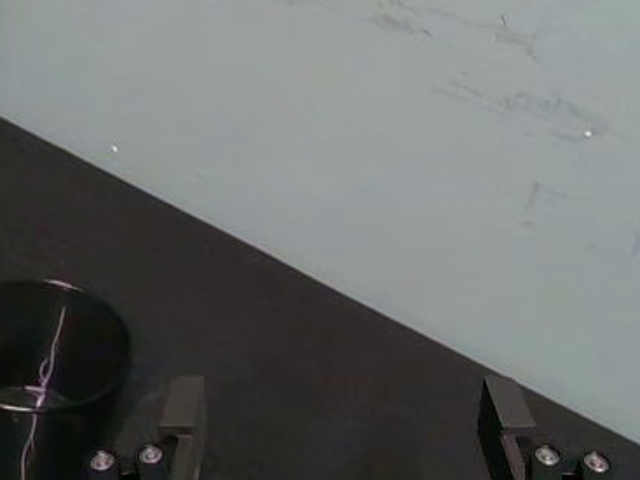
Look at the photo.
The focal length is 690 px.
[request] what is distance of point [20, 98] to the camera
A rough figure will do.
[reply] about 0.47 meters
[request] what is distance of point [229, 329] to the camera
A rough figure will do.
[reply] about 0.37 meters
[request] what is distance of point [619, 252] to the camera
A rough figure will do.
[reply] about 0.39 meters
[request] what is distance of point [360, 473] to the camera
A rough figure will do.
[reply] about 0.33 meters
